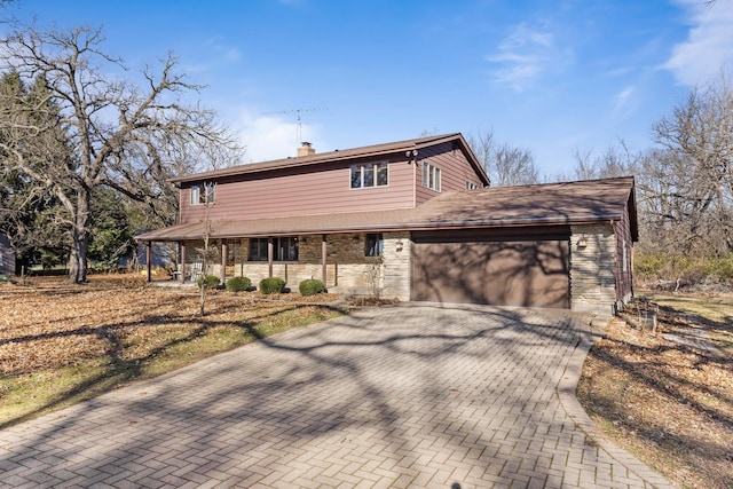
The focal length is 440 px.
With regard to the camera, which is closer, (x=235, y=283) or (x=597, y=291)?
(x=597, y=291)

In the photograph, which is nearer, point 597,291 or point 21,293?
point 597,291

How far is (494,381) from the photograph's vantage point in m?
6.39

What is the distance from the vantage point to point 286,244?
19578 mm

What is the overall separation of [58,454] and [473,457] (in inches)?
147

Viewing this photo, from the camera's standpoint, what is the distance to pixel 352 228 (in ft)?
51.5

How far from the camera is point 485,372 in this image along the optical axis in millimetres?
6867

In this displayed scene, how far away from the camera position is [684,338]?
33.1ft

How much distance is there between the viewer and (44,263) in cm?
3091

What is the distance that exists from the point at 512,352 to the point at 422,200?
9903 mm

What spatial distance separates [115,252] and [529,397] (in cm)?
3097

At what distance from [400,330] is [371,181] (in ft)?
29.0

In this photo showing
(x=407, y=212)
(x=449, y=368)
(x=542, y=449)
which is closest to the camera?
(x=542, y=449)

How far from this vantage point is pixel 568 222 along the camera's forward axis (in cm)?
1206

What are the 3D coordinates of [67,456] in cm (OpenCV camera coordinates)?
(-267, 189, 396)

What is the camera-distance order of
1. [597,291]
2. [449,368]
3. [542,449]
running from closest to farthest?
[542,449]
[449,368]
[597,291]

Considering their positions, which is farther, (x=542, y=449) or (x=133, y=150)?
(x=133, y=150)

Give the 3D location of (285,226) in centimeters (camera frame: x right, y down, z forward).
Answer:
(-324, -74, 1786)

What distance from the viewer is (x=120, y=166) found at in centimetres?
2478

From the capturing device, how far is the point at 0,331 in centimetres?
957

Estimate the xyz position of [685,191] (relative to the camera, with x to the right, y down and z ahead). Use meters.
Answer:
(19.17, -3.17, 26.73)

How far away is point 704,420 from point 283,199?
17108mm

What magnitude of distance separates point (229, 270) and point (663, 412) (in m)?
18.7
